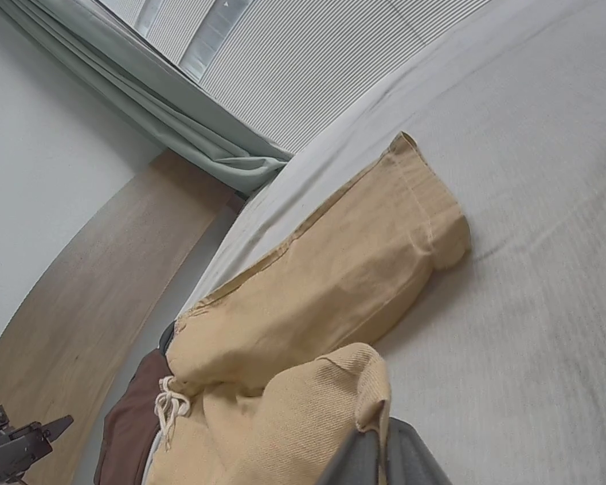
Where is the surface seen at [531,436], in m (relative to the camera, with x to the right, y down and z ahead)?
(0.068, 0.061, 0.063)

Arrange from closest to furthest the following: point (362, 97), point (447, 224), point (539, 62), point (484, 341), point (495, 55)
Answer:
point (484, 341), point (447, 224), point (539, 62), point (495, 55), point (362, 97)

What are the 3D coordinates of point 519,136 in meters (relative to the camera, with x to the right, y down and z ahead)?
(0.140, -0.075, 0.159)

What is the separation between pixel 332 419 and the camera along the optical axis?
88 millimetres

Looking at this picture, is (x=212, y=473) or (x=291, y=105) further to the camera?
(x=291, y=105)

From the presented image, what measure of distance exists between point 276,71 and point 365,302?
1.203 meters

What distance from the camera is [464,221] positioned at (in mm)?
122

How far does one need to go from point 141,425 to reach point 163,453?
171mm

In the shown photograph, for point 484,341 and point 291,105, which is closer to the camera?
point 484,341

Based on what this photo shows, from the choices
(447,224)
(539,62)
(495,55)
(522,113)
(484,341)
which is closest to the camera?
(484,341)

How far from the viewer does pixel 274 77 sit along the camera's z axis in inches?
44.61

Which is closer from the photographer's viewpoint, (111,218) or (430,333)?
(430,333)

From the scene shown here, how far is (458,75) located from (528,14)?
0.177 meters

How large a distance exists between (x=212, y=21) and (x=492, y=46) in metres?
1.153

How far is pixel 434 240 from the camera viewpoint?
0.127m

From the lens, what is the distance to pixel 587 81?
12.9 centimetres

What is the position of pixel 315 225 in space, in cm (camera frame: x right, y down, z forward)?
(1.5, -2.1, 36.9)

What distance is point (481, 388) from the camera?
0.089 meters

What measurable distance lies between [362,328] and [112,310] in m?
1.077

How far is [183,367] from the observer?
1.026 ft

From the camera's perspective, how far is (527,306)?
0.092 metres

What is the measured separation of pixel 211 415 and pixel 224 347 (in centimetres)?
7.5

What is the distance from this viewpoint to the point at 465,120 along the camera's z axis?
9.38 inches
